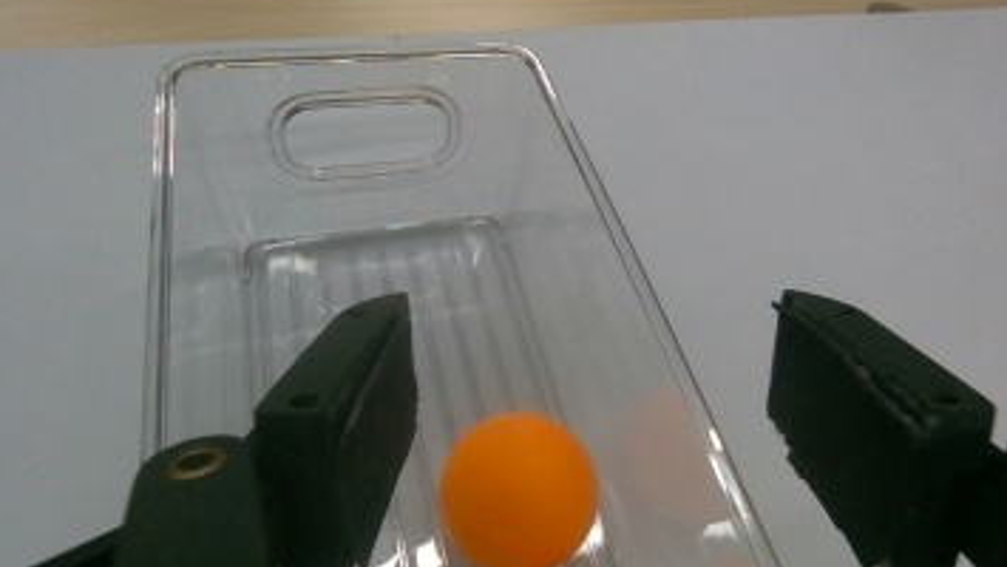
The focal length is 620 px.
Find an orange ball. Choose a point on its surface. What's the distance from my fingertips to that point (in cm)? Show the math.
Where the fingertips would meet: pixel (586, 338), depth ~ 11.4 cm
Orange ball: pixel (517, 477), depth ~ 14.5 cm
Forward = object depth - fingertip depth = 14.5 - 11.4 = 3.1 cm
Right of the fingertips ~ -1.3 cm
Down from the fingertips ~ 3.5 cm
Straight-line distance = sqrt(forward**2 + right**2 + down**2) = sqrt(3.1**2 + (-1.3)**2 + 3.5**2) = 4.9 cm
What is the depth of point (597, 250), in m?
0.238
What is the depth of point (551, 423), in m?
0.156
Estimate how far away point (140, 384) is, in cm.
18.3
